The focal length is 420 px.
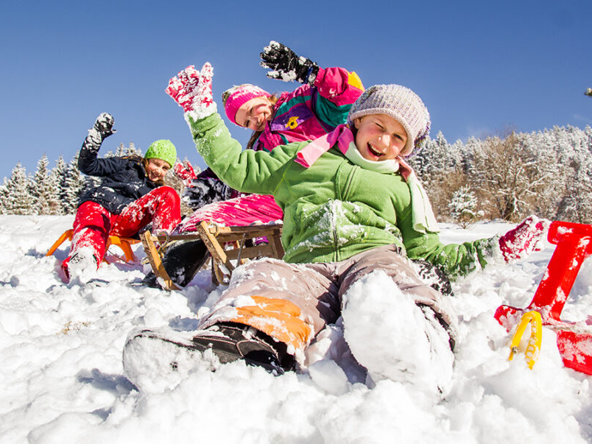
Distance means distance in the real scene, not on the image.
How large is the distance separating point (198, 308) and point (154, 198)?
159 centimetres

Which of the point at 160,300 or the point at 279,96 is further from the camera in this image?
the point at 279,96

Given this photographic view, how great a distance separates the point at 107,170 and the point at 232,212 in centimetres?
180

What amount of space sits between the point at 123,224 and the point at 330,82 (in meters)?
2.31

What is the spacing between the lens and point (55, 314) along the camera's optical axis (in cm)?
195

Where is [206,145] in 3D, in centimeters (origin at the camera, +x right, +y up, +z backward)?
(-43, 37, -199)

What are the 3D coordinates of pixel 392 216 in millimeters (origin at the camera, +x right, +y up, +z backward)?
(433, 24, -1943)

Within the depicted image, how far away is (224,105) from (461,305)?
219cm

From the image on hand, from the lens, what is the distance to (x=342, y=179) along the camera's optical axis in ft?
6.30

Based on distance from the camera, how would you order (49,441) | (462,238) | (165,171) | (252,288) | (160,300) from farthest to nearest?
1. (462,238)
2. (165,171)
3. (160,300)
4. (252,288)
5. (49,441)

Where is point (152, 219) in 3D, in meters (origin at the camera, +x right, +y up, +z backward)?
(-1.33, 0.03, -3.82)

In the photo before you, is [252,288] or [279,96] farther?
[279,96]

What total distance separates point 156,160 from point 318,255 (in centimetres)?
312

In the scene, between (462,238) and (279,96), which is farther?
(462,238)

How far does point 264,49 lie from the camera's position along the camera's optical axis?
2.71 meters

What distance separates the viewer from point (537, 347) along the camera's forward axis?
1.17 m

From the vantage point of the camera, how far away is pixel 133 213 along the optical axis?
378cm

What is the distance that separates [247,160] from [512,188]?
21837 millimetres

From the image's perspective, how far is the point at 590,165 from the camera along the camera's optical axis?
54.5m

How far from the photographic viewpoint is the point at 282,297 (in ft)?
4.40

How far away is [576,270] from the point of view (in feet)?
5.01

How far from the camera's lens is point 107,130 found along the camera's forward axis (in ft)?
11.6

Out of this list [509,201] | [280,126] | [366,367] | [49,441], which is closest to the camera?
[49,441]
